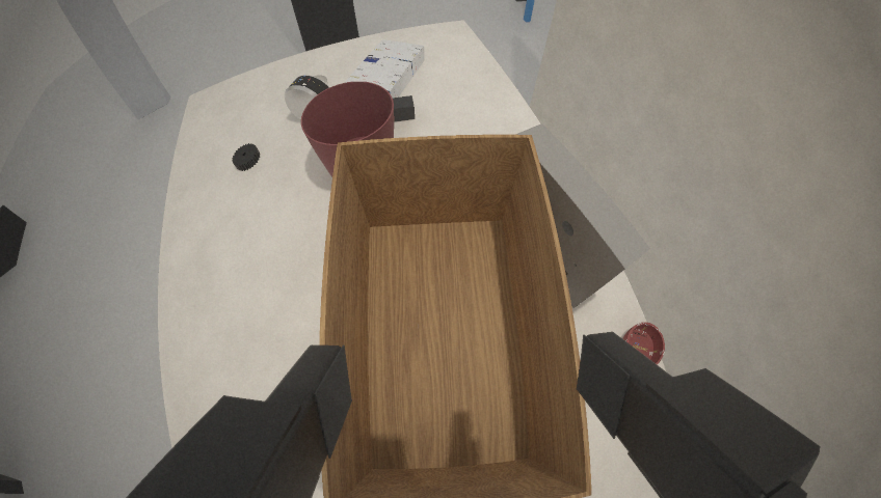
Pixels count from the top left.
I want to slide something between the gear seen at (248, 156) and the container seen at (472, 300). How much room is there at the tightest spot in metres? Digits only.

0.233

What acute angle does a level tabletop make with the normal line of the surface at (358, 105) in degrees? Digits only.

6

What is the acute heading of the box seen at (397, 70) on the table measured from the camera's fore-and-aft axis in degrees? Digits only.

19

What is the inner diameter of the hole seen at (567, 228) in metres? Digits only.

0.017

